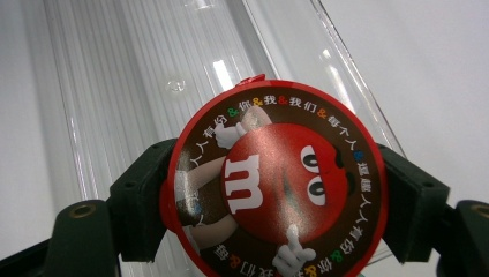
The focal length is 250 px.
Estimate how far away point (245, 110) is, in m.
0.073
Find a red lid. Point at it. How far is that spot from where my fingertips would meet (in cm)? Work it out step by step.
Where the fingertips would meet: pixel (263, 152), depth ≈ 11.2 cm
Red lid: pixel (276, 202), depth ≈ 6.9 cm
Ahead = object depth − fingertip depth = 6.9 − 11.2 = -4.3 cm
Right of the fingertips ≈ 0.0 cm
Down from the fingertips ≈ 1.1 cm
Straight-line distance = √(ahead² + right² + down²) = √((-4.3)² + 0.0² + 1.1²) = 4.4 cm
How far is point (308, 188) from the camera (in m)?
0.070
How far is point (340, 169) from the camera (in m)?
0.071
